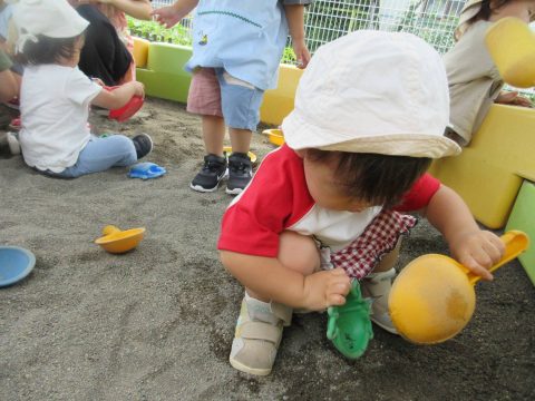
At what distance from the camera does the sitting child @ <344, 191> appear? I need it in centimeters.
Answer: Depth: 73.5 cm.
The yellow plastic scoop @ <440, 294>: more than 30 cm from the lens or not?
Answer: Yep
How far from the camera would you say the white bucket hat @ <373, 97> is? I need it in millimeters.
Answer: Roughly 669 mm from the viewpoint.
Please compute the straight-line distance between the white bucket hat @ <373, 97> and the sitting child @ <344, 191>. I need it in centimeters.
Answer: Straight line: 12.1 cm.
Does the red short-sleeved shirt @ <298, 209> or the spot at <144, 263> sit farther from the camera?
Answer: My answer is the spot at <144, 263>.
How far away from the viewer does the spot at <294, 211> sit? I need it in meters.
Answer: About 0.809 m from the camera.
